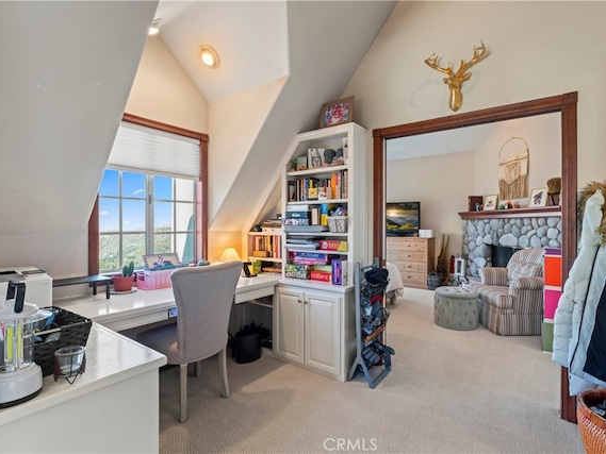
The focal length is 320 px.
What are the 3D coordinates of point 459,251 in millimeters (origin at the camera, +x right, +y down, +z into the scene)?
(3211, 501, 6309)

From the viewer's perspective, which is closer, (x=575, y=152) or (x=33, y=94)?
(x=33, y=94)

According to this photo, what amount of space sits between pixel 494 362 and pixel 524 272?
5.18 ft

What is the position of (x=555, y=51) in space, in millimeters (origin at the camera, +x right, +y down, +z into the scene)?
(1661, -1155, 1996)

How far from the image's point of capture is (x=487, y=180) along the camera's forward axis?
576 cm

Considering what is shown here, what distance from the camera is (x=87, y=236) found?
245cm

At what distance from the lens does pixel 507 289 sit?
3880 millimetres

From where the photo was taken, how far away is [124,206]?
2728 mm

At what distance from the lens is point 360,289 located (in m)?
2.56

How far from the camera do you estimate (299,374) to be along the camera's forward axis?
269cm

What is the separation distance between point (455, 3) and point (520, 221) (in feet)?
13.0

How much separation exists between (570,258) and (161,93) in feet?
11.0

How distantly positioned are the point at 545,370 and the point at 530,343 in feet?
2.29

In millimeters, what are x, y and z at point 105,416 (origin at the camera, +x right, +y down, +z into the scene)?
(-635, 614, 1058)

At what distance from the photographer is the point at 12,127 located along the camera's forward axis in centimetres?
157

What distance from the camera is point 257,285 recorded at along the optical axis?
2.78 metres

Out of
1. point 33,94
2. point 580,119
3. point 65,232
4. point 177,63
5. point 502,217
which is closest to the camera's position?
point 33,94

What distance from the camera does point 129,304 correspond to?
2.15 metres

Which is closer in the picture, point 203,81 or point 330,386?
point 330,386

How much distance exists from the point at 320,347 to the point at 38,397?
6.66 feet

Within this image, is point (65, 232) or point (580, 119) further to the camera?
point (65, 232)

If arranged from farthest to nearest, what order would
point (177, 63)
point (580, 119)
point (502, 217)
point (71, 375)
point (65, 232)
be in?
point (502, 217)
point (177, 63)
point (65, 232)
point (580, 119)
point (71, 375)

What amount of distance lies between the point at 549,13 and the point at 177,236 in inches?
133
